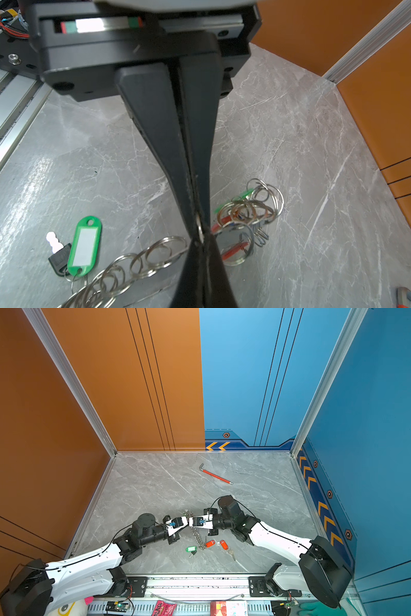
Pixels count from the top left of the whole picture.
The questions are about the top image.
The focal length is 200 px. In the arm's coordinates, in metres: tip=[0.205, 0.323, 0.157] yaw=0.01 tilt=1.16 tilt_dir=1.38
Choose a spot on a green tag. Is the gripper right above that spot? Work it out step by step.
Green tag: pixel (85, 246)
Where the gripper would land: (141, 269)
Offset right in the picture ≈ -0.055 m
Offset up in the picture ≈ 0.017 m
Picture right, in the arm's axes = (cos(yaw), sin(yaw)) = (cos(0.01), sin(0.01)) = (1.000, 0.010)
Picture up, in the arm's axes = (-sin(yaw), cos(yaw)) = (-0.010, 1.000)
Move = offset right × picture right + offset up × picture up = -0.055 × (1.000, 0.010) + 0.017 × (-0.010, 1.000) = (-0.055, 0.016) m
New position = tip + move = (0.205, 0.323) + (-0.055, 0.016) = (0.150, 0.339) m
Distance to move = √((-0.055)² + 0.016²) = 0.057 m
Lined up (within 0.02 m)? 0.057 ≥ 0.02, so no
